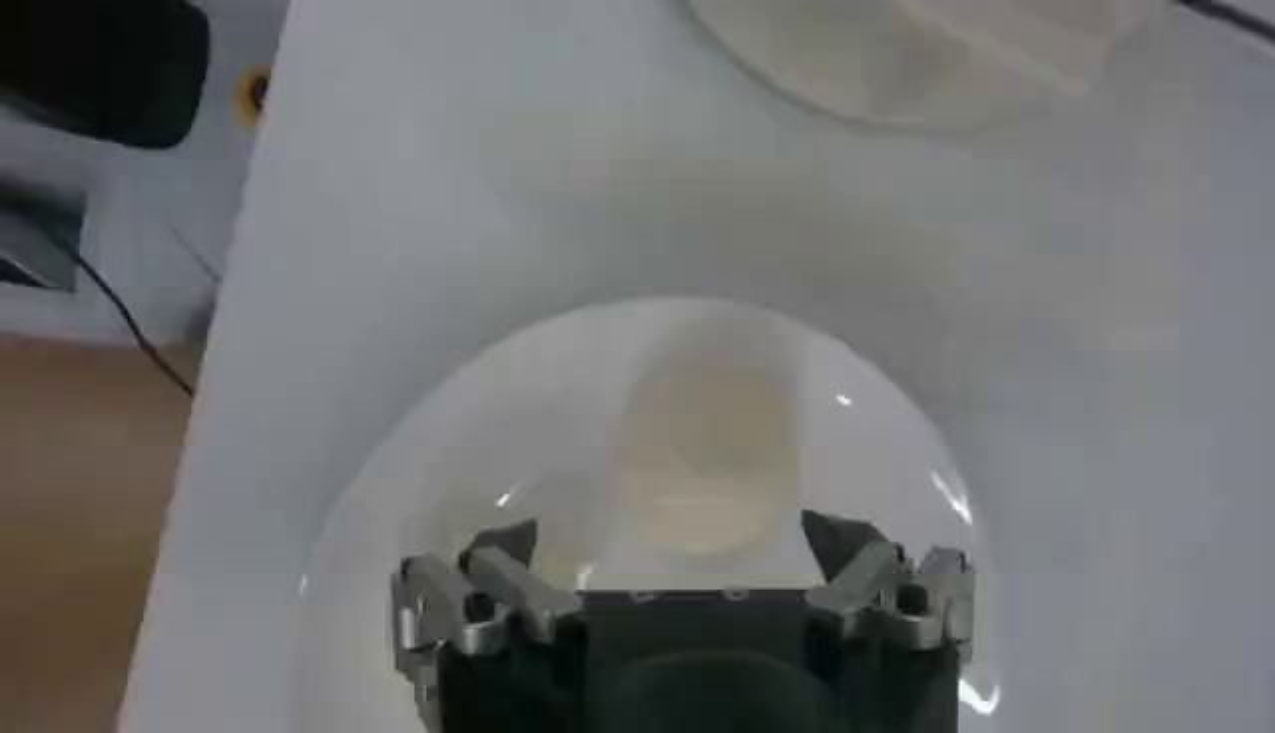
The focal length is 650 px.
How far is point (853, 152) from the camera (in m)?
0.33
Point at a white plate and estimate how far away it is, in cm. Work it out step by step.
Position in the image: (507, 451)
Opposite edges: (333, 515), (975, 515)
Span in pixels = 975 - 333 = 642 px
Real span ≈ 28.9 cm
Distance from the camera = focal length · real span / span in pixels = 650 · 28.9 / 642 = 29.3 cm
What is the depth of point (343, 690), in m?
0.25
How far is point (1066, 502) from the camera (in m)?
0.34
